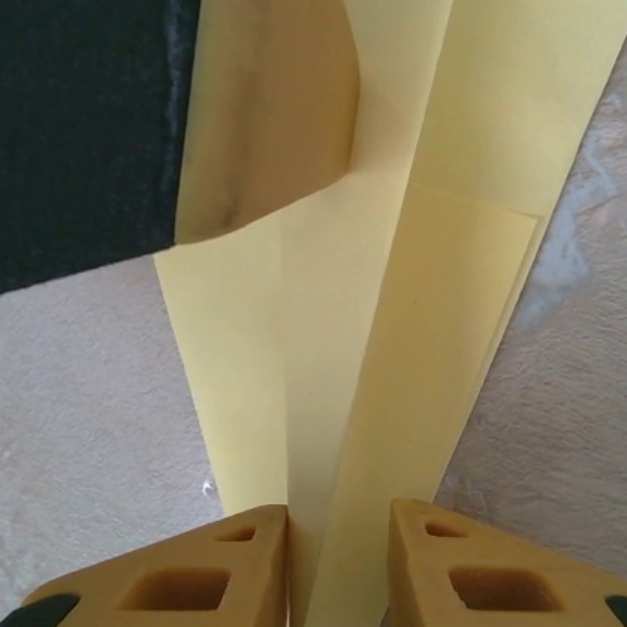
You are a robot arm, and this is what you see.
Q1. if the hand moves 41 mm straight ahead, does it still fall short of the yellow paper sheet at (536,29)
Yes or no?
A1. no

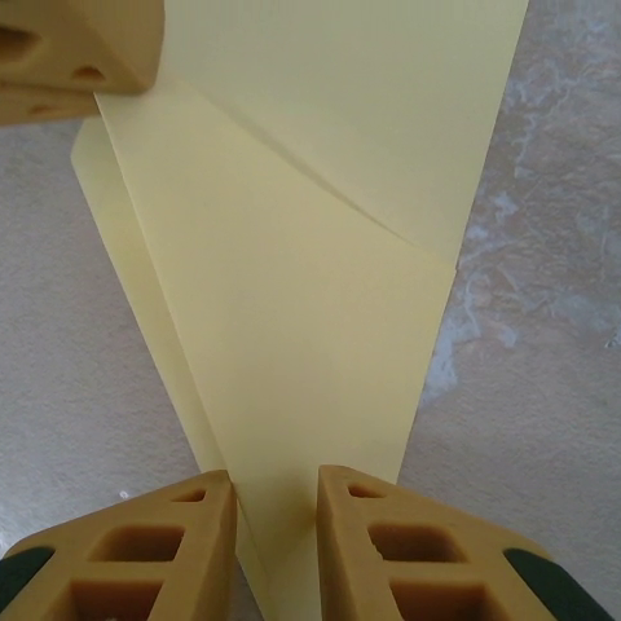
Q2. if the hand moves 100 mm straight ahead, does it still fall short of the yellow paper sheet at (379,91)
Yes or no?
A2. no

